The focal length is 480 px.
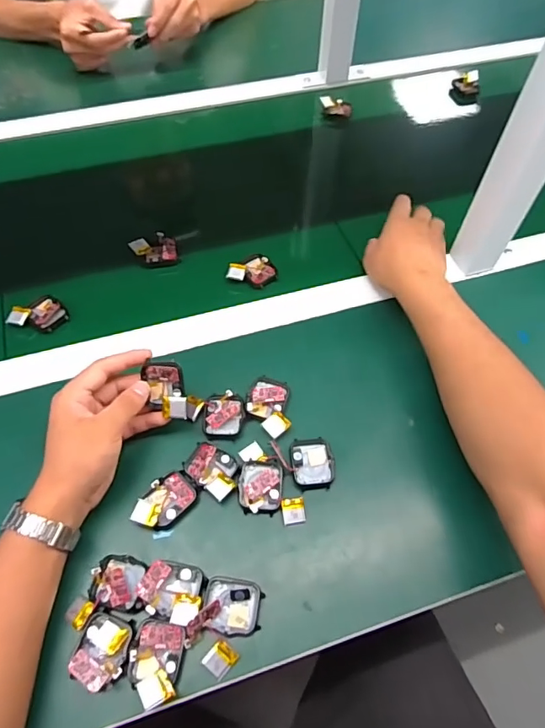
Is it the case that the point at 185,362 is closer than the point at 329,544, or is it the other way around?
the point at 329,544

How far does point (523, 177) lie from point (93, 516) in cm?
49.8

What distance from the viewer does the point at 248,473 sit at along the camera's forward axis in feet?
1.40

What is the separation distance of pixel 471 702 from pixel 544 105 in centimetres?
61.8

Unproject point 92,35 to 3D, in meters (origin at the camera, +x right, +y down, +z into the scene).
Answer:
(-0.266, -0.484, 0.715)

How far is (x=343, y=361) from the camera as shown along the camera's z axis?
517mm

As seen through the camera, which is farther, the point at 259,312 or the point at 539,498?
the point at 259,312

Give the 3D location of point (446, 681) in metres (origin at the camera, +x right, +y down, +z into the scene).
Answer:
(0.199, 0.361, 0.547)

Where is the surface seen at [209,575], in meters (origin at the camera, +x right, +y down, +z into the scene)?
(-0.051, 0.171, 0.388)

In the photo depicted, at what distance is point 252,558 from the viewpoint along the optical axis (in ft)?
1.31

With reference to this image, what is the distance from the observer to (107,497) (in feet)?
1.35

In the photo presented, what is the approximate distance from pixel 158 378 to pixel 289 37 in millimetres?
1243

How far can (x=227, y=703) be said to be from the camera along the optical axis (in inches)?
25.66

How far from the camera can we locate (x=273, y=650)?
36.3 cm

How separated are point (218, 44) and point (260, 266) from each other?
1.921ft

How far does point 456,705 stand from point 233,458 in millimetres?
393

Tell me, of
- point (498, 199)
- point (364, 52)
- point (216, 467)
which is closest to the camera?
point (216, 467)

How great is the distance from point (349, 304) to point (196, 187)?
80.6 centimetres

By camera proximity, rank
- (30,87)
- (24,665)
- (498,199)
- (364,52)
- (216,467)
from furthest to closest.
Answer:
(364,52) → (30,87) → (498,199) → (216,467) → (24,665)

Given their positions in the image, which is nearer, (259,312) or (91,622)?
(91,622)

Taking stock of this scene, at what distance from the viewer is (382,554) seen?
1.282 ft

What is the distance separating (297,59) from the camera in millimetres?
1326

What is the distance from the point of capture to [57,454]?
0.37m
